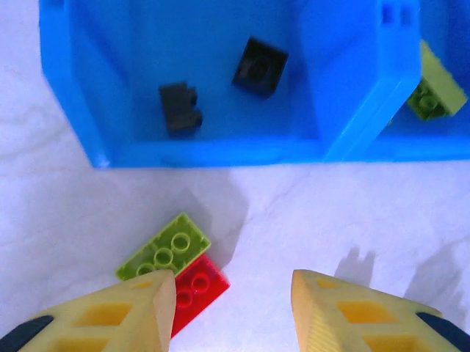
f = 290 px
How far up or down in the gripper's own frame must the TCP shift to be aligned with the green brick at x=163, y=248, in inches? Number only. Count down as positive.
2.5
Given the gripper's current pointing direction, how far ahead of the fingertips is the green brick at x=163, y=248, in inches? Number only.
3.8
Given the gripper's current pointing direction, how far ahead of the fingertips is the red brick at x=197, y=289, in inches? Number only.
3.3
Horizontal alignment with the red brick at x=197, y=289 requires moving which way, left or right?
left
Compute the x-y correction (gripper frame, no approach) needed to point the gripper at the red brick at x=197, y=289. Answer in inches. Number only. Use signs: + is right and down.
(-1.0, 3.7)
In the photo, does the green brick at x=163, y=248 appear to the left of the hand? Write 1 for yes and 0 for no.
1
